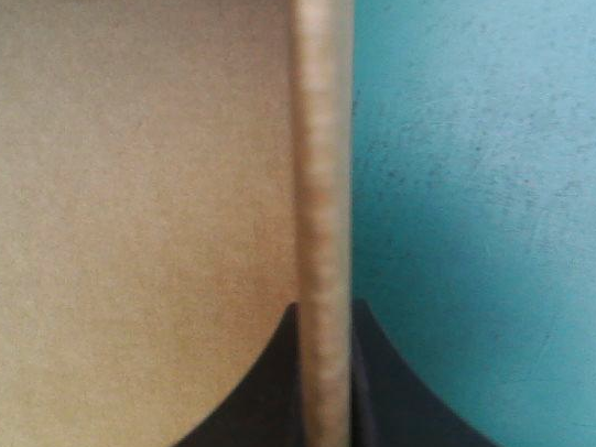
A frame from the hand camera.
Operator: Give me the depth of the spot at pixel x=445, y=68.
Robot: Depth: 32.0 centimeters.
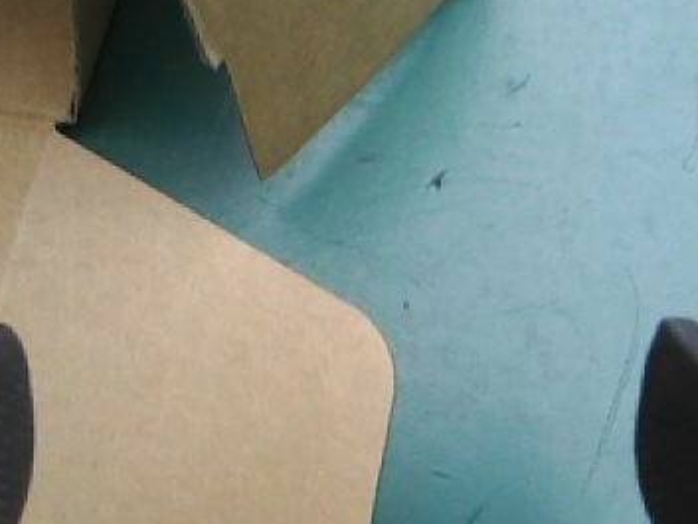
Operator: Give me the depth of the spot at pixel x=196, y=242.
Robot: Depth: 24.8 centimeters.
